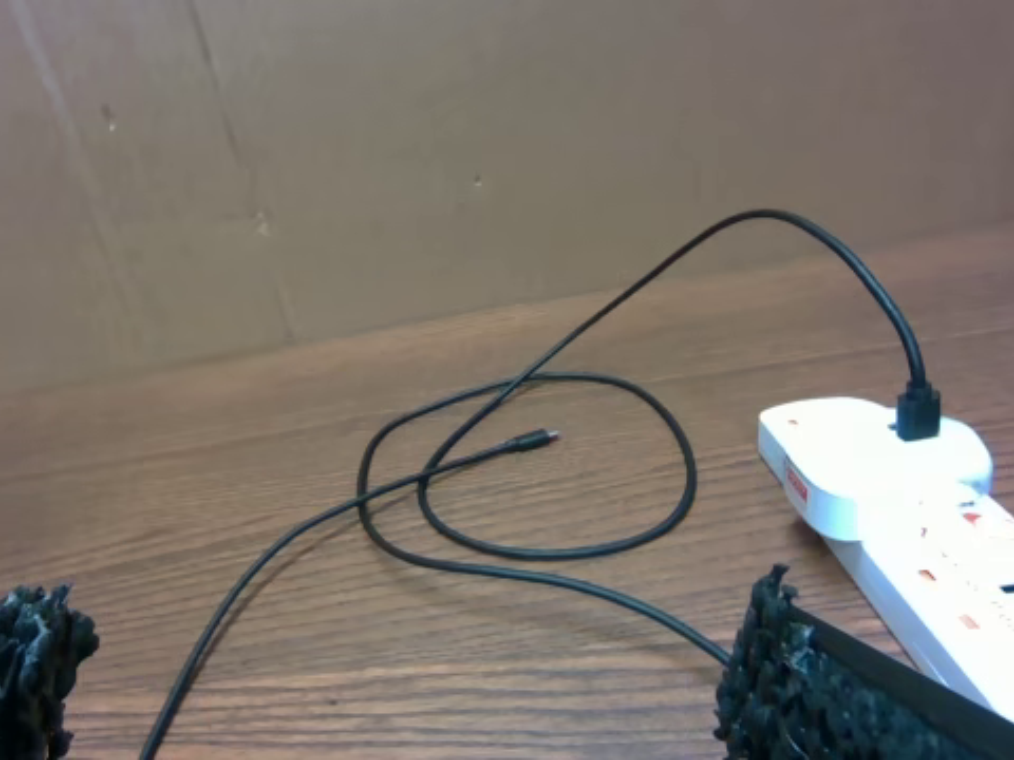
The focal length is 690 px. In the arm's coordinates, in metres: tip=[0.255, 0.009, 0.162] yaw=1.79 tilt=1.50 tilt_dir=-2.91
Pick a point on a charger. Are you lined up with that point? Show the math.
Charger: at (541, 442)
Spot straight below the gripper: below the image
Error right in the image ≈ 0.046 m
Error up in the image ≈ 0.285 m
Image right, in the arm's axes = (cos(yaw), sin(yaw)) = (cos(1.79), sin(1.79)) = (-0.217, 0.976)
Image up, in the arm's axes = (-sin(yaw), cos(yaw)) = (-0.976, -0.217)
Move = error right × image right + error up × image up = 0.046 × (-0.217, 0.976) + 0.285 × (-0.976, -0.217) = (-0.288, -0.017) m
Goal = tip + move = (0.255, 0.009) + (-0.288, -0.017) = (-0.033, -0.008) m
Distance to move = √((-0.288)² + (-0.017)²) = 0.289 m
Lined up (within 0.02 m)? 0.289 ≥ 0.02, so no
